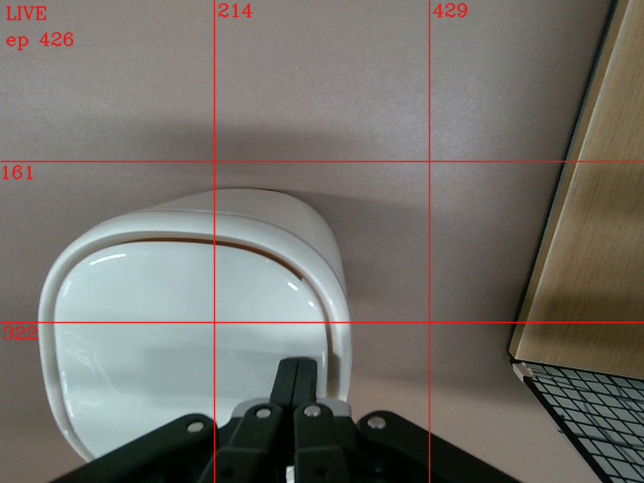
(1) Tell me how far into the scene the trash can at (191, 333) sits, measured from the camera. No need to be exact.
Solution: Roughly 157 millimetres.
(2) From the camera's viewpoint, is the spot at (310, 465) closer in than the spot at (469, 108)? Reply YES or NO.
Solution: YES.
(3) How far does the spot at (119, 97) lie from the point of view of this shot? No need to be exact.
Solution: Roughly 260 millimetres.
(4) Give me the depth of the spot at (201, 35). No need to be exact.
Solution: Roughly 248 millimetres.
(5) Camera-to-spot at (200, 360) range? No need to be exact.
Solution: Roughly 160 millimetres.
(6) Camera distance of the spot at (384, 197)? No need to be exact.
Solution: Roughly 272 millimetres.
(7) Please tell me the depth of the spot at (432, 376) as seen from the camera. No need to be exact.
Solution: Roughly 308 millimetres.
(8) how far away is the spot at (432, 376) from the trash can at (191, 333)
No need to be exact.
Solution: Roughly 217 millimetres.
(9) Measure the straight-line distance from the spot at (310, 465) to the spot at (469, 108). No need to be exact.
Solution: Roughly 240 millimetres.
